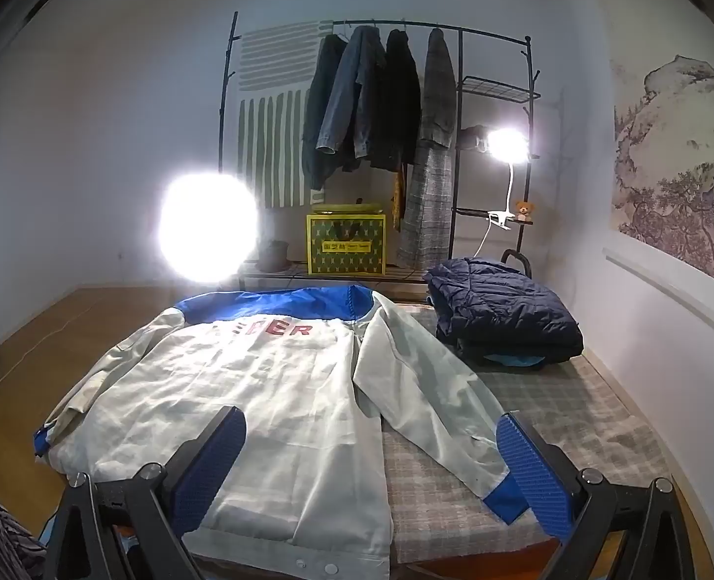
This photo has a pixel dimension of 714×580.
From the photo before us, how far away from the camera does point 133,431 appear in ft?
1.148

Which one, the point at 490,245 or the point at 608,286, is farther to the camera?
the point at 490,245

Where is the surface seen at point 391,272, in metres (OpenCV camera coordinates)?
(0.149, -0.074, 1.317)

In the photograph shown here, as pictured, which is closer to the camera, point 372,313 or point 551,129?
point 372,313

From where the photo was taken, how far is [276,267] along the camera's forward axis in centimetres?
133.9

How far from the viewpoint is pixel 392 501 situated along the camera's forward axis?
11.42 inches

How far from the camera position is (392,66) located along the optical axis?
0.886 meters

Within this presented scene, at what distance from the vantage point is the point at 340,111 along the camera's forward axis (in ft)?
2.937

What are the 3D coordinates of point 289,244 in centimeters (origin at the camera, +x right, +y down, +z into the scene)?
(-31.0, -21.3, 139.1)

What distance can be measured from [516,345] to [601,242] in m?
1.019

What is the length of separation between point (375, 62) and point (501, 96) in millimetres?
662

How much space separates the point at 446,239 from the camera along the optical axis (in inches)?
46.40

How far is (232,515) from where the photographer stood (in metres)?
0.252

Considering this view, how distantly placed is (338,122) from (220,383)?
0.845 meters

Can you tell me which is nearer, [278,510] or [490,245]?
[278,510]

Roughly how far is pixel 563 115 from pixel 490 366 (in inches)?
62.64

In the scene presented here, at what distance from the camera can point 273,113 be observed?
3.606 ft
